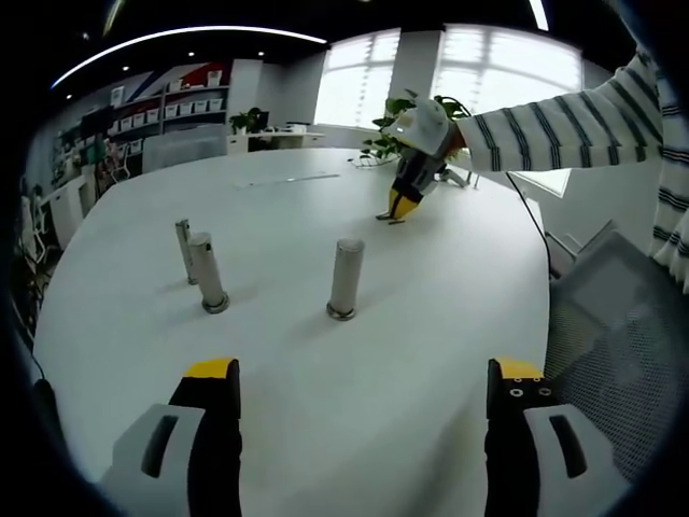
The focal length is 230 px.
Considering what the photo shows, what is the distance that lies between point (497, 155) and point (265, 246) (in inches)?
13.66

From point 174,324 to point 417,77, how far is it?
3127mm

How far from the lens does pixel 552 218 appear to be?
164.8 centimetres

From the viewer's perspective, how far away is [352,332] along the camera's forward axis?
173mm

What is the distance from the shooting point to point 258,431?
95mm

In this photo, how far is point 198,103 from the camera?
2.727m

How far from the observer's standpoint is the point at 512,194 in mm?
1233

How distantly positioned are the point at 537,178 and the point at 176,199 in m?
2.640

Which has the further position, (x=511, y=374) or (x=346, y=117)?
(x=346, y=117)

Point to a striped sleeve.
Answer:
(560, 123)

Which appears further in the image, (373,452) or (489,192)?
(489,192)

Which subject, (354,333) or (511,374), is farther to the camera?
(354,333)

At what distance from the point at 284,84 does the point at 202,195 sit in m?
5.269

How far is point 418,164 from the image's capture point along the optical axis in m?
0.327

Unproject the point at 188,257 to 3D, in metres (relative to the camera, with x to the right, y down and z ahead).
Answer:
(-0.157, -0.005, 0.167)

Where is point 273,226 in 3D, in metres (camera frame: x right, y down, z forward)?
(-0.119, -0.051, 0.298)

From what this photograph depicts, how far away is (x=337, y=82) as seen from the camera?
2.936 meters

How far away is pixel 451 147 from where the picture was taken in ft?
0.922
